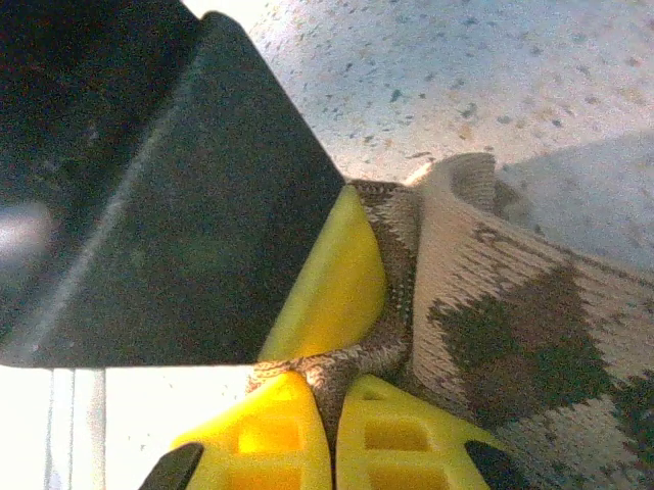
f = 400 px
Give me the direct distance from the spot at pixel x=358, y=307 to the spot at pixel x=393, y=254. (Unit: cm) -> 1.5 cm
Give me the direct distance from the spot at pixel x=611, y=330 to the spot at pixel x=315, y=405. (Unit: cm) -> 5.2 cm
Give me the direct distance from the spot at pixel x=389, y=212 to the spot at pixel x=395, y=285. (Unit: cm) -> 1.6 cm
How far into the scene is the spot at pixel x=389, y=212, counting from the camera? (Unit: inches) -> 3.5 in
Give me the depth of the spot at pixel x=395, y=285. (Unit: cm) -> 8.9 cm
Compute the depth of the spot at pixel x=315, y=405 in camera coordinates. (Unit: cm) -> 7.6 cm
